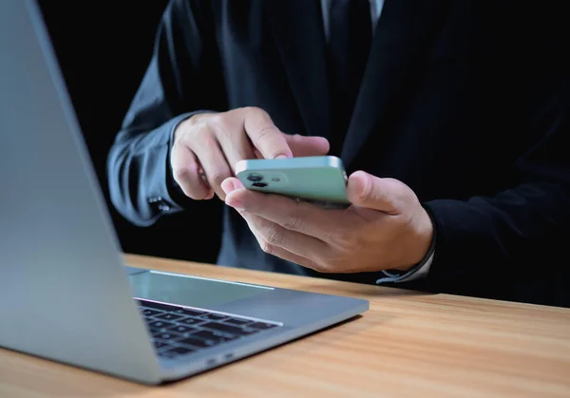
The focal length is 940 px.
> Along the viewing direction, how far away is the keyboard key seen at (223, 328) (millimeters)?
541 mm.
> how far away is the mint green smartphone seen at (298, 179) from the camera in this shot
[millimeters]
Estimated at 598 mm.
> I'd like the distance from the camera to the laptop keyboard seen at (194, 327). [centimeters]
Close to 54.1 cm.
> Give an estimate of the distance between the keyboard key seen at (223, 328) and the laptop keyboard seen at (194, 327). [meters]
0.017 m or so.
